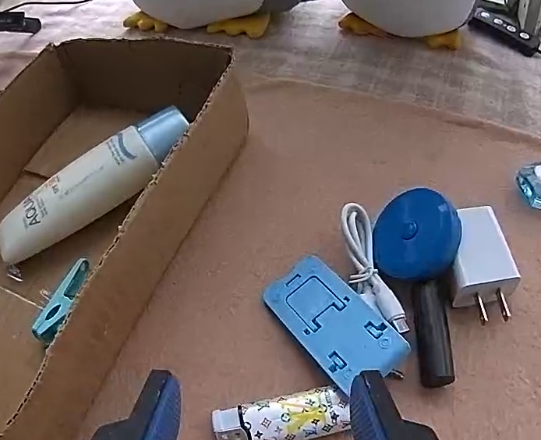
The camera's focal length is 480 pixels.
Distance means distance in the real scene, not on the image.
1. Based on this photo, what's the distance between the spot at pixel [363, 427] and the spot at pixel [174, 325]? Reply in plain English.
Taking depth into account, the spot at pixel [363, 427] and the spot at pixel [174, 325] are 6.5 in apart.
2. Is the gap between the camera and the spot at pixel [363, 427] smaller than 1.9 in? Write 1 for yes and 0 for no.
0
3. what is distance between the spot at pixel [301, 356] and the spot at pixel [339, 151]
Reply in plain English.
distance from the spot at pixel [301, 356] to the spot at pixel [339, 151] is roughly 5.4 in
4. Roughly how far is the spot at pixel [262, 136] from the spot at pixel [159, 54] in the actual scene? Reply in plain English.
Measured point to point, the spot at pixel [262, 136] and the spot at pixel [159, 54] are 3.5 in apart.
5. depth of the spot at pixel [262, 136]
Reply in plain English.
From where the picture was taken, the spot at pixel [262, 136] is about 12.7 in away.
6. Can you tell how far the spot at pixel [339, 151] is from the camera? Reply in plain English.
The depth at the spot at pixel [339, 151] is 12.1 in.
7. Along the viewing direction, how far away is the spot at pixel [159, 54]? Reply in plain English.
From where the picture was taken, the spot at pixel [159, 54] is about 12.0 in away.
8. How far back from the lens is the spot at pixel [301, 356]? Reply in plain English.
The camera's distance to the spot at pixel [301, 356] comes out to 9.0 in.
